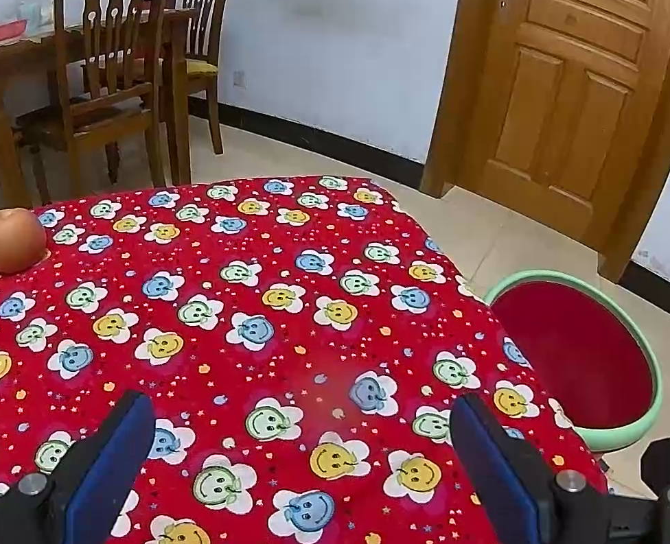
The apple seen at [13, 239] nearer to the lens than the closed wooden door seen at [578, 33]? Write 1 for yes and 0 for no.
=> 1
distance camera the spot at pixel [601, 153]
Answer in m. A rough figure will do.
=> 1.50
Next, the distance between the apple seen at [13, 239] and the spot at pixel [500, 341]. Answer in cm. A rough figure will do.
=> 47
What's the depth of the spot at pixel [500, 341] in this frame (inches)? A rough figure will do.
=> 14
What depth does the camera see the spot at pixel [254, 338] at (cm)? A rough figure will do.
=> 32
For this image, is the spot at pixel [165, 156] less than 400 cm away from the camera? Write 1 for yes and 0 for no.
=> 1
